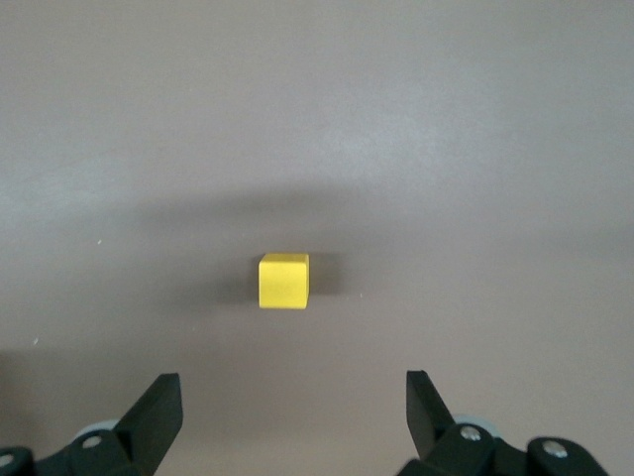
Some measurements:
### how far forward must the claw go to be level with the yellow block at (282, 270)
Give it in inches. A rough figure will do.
~9 inches

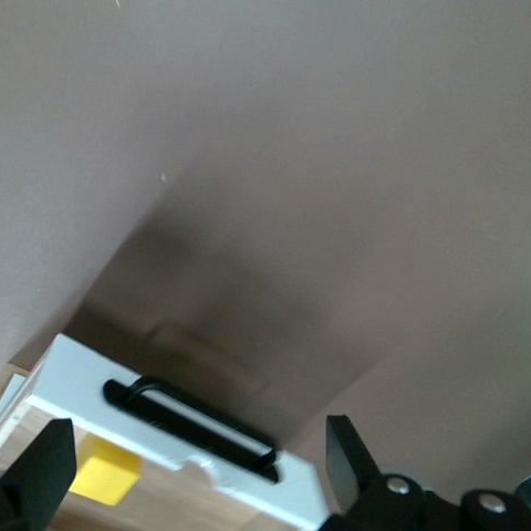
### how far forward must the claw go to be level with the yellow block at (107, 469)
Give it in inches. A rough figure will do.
~8 inches

